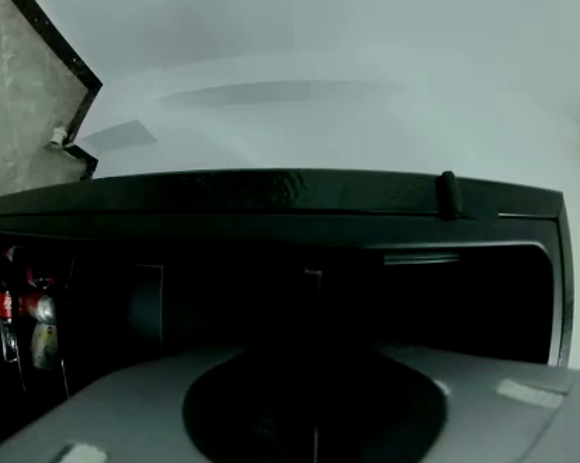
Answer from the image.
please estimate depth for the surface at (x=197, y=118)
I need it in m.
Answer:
about 0.586 m
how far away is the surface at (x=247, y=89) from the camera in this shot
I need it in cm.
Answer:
about 57.2 cm
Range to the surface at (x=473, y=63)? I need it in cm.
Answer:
about 45.0 cm
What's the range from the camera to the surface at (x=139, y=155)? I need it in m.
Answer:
about 0.595 m
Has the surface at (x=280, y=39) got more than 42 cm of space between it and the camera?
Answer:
yes
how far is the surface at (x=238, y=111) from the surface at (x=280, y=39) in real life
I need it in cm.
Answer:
about 28.5 cm
